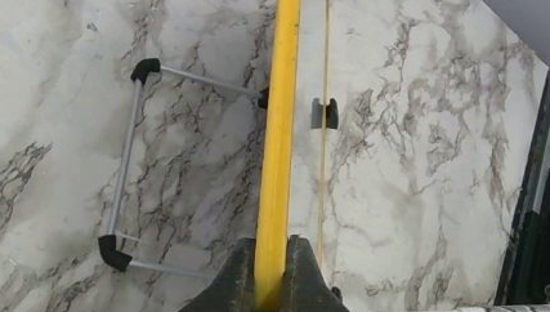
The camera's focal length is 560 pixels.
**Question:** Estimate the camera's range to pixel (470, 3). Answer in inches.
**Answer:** 28.5

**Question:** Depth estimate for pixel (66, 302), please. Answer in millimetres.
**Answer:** 326

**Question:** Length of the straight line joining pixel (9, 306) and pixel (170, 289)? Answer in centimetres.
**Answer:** 9.4

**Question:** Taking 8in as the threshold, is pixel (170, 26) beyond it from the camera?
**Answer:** Yes

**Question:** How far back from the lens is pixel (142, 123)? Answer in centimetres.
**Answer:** 40.3

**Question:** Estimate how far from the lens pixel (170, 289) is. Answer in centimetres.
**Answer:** 36.1

